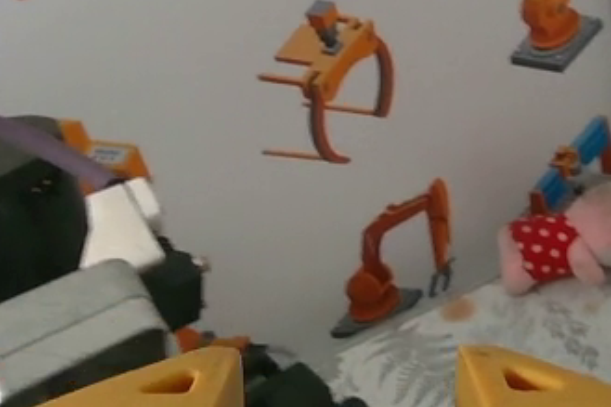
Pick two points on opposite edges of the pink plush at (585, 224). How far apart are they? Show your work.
Real size ≈ 8.1 cm
Opposite edges: (575, 200), (605, 268)
Size in pixels = √((605 - 575)² + (268 - 200)²) = 74 px
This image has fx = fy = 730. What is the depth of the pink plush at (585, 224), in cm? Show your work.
Distance = focal length · real size / size in pixels = 730 · 8.1 / 74 = 79.9 cm
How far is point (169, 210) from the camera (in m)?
0.78
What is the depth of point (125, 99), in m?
0.73
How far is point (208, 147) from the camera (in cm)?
77.2
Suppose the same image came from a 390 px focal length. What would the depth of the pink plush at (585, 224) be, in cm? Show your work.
Distance = focal length · real size / size in pixels = 390 · 8.1 / 74 = 42.7 cm
